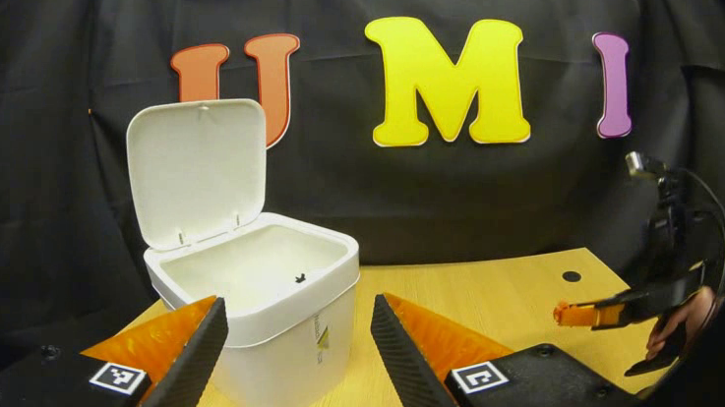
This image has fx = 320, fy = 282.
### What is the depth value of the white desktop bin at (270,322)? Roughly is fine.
Estimated at 10 in.

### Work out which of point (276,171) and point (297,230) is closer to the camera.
Point (297,230) sits closer.

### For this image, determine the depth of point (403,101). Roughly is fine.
Roughly 24 in.

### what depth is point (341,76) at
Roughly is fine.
Looks like 23 in.

